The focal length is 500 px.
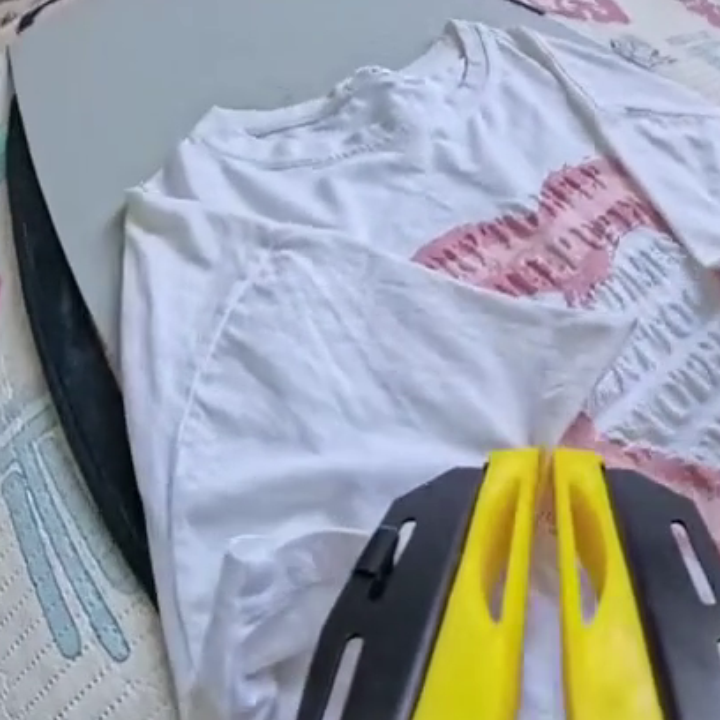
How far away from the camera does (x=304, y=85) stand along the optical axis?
0.43 m

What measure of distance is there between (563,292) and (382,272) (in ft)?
0.35

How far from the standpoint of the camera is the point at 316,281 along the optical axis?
0.30 metres

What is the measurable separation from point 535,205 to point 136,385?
0.877ft

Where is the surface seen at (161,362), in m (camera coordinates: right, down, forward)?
(-0.114, -0.001, 0.284)

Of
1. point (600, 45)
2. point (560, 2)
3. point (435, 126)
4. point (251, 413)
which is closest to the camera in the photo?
point (251, 413)

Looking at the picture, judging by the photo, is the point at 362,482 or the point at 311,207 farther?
the point at 311,207

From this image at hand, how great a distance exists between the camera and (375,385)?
26.0 centimetres

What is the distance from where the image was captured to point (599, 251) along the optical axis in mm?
288

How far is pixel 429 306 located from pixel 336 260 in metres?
0.07

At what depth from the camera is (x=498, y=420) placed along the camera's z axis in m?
0.24

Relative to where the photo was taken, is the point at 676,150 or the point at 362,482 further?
the point at 676,150

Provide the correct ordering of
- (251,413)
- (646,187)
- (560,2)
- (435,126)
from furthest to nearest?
(560,2), (435,126), (646,187), (251,413)

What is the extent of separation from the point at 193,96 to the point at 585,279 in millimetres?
408

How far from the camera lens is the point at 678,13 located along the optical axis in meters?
0.59

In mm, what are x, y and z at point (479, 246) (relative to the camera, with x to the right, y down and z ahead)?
(70, -72, 300)

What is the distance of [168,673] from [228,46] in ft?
1.89

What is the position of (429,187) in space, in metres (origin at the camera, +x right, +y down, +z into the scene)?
(0.042, -0.117, 0.332)

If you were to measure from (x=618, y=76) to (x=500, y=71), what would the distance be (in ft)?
0.38

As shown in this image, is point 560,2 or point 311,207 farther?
point 560,2

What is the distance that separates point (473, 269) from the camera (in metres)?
0.29

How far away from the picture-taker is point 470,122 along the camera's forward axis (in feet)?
1.21

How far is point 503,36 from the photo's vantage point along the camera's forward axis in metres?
0.45
